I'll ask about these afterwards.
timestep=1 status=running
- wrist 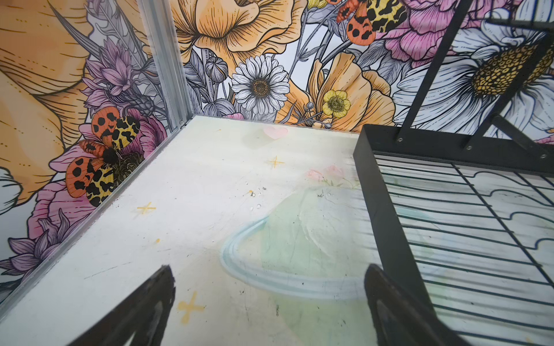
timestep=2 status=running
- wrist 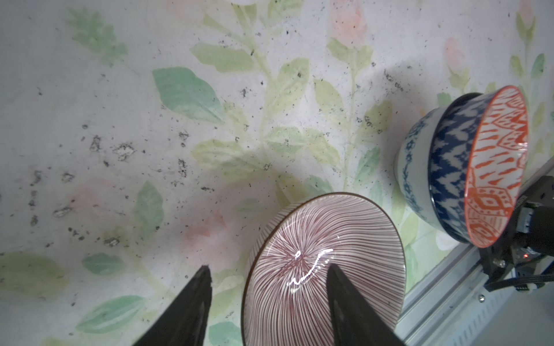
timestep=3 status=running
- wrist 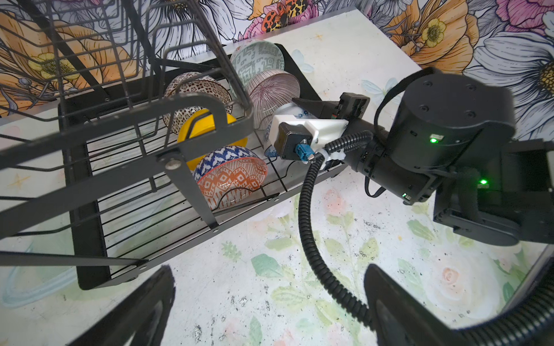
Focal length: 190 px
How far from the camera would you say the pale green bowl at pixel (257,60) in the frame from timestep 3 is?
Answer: 40.5 centimetres.
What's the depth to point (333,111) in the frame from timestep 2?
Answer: 18.2 centimetres.
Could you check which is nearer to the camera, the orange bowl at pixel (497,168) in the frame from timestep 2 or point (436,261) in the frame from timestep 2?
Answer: The orange bowl at pixel (497,168) in the frame from timestep 2.
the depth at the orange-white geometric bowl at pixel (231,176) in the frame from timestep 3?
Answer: 33.8 centimetres.
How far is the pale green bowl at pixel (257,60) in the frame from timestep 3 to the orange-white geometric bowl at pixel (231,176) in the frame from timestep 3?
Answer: 23.8 centimetres.
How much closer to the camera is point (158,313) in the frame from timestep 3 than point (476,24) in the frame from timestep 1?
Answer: 23.1 centimetres.
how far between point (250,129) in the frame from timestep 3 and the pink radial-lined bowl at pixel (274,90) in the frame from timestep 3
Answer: 29.0 centimetres.
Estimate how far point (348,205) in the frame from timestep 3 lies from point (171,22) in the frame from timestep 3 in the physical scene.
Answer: 49.9 centimetres.
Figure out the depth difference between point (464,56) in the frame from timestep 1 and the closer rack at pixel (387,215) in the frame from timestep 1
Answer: 15.0 centimetres.
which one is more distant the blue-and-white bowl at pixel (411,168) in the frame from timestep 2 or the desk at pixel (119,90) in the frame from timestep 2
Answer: The blue-and-white bowl.
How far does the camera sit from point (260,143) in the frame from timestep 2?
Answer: 15.9 centimetres.
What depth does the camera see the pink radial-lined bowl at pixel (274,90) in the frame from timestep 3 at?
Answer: 38.7 centimetres.
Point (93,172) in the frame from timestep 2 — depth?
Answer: 12.4 centimetres.
